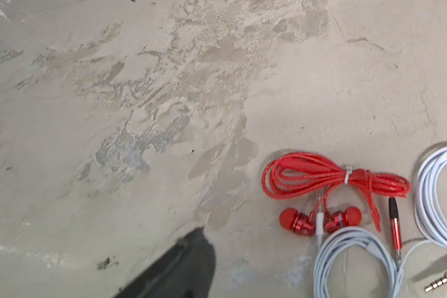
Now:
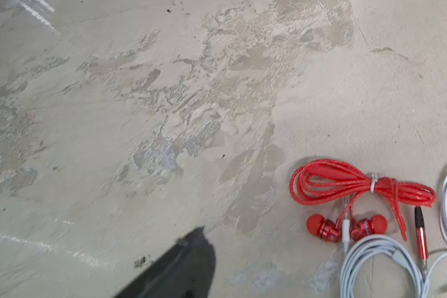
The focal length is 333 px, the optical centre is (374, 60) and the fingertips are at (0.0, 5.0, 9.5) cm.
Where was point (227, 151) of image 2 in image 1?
[196, 146]
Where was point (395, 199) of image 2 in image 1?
[369, 190]
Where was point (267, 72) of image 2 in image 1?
[238, 63]
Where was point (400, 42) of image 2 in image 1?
[376, 32]
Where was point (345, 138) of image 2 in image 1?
[320, 130]
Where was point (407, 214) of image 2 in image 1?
[381, 205]
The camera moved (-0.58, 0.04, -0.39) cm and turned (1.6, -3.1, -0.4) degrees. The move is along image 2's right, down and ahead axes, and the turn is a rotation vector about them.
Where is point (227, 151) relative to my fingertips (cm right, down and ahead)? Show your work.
Match in image 1: (196, 146)
Lens distortion: small
Corrected for the turn = (196, 146) rotated by (-1.6, 3.1, 0.4) degrees = (217, 152)
Disparity in x = 217 - 227 = -10 px
Pixels from centre = 217 - 374 = -157 px
Depth = (focal length * move right - pixels from centre * move ahead) / disparity = (333 * (-0.58) - (-157) * (-0.39)) / (-10) = (-193.14 - 61.23) / (-10) = -254.37 / (-10) = 25.4 cm
Right of the camera ≈ -11.2 cm
Down from the camera ≈ 6.5 cm
From the fingertips = (right, down, depth) - fingertips = (-11.2, 6.5, 25.4) - (0.0, 5.0, 9.5) = (-11.2, 1.5, 15.9) cm
Would closing now pinch that exact spot? no
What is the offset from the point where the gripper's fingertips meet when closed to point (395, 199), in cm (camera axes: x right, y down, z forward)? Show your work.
Match in image 1: (369, 190)
Lens distortion: small
Corrected for the turn = (369, 190) rotated by (-1.6, 3.1, 0.4) degrees = (386, 201)
Disparity in x = 386 - 395 = -9 px, too small to triangulate
Depth by eye ≈ 20.3 cm
Right of the camera ≈ 1.3 cm
Down from the camera ≈ 7.9 cm
From the fingertips = (right, down, depth) - fingertips = (1.3, 7.9, 20.3) - (0.0, 5.0, 9.5) = (1.3, 2.9, 10.8) cm
Would closing now pinch that exact spot? no
